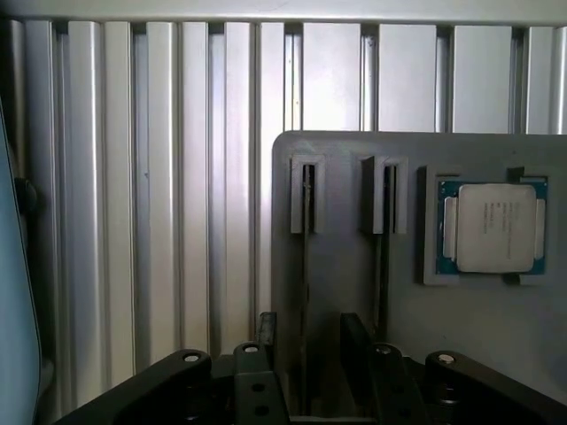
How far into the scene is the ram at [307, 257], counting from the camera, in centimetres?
17.6 centimetres
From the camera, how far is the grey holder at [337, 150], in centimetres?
17.5 centimetres
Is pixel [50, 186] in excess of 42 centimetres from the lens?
no
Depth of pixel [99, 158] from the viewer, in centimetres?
18.3 centimetres
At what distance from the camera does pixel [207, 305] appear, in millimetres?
187 millimetres
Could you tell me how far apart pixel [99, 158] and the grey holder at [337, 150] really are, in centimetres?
12.4 centimetres
